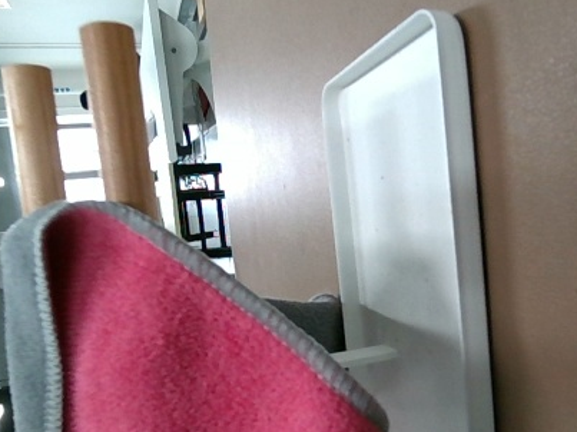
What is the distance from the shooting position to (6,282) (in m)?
0.166

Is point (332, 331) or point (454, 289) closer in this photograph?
point (454, 289)

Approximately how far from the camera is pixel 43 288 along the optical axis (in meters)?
0.152

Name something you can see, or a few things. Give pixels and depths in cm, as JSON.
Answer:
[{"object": "tray", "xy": [415, 209], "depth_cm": 19.3}]

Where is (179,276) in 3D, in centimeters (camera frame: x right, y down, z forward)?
(-2.8, 1.6, 14.7)

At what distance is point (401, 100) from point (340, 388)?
0.350ft

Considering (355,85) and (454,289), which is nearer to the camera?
(454,289)

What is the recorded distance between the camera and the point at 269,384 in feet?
0.466

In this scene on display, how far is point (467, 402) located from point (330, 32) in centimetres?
17.8

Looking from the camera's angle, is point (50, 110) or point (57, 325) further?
point (50, 110)

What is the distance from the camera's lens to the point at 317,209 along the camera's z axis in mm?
308

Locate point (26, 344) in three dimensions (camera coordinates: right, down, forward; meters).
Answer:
(-0.077, 0.038, 0.164)

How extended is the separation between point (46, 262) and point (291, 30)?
8.56 inches

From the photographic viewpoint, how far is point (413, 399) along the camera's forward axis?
208mm

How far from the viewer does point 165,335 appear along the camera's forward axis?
5.84 inches

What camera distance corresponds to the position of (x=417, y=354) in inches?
7.93

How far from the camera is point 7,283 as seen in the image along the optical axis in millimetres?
165

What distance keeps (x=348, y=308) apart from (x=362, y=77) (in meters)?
0.102
